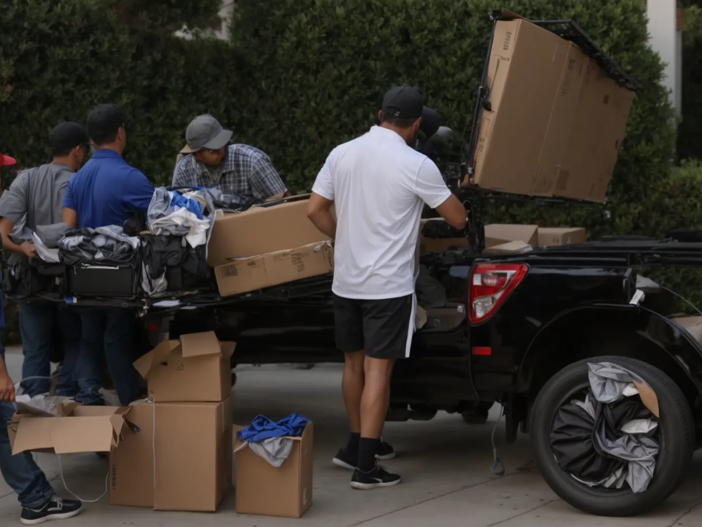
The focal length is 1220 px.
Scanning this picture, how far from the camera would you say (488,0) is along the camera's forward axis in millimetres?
11234

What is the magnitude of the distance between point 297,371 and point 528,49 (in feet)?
13.4

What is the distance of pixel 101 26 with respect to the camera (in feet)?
36.9

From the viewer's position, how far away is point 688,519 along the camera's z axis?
5.89 meters

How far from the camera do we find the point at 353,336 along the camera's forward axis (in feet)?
21.2

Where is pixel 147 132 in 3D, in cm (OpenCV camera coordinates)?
(-191, -123, 1135)

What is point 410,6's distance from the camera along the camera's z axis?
1124 cm

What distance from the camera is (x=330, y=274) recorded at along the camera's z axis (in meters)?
6.55

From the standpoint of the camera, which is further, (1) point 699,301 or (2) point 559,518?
(1) point 699,301

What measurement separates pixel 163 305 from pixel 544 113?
246 centimetres

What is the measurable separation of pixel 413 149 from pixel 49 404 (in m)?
2.27

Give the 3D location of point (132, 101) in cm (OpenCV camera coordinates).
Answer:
(-203, -150, 1122)

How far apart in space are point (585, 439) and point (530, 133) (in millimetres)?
1995

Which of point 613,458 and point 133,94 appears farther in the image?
point 133,94

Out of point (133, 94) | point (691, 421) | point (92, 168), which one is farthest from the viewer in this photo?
point (133, 94)

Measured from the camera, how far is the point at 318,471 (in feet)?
22.5

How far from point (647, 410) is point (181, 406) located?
224cm

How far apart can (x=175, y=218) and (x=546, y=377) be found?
2090mm

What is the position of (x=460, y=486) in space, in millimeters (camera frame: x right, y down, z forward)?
(586, 1194, 6561)

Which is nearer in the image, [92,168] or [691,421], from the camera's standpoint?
[691,421]

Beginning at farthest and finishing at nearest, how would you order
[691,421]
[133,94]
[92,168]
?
[133,94], [92,168], [691,421]

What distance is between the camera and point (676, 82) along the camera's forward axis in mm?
15635

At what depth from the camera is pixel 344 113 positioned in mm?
11452
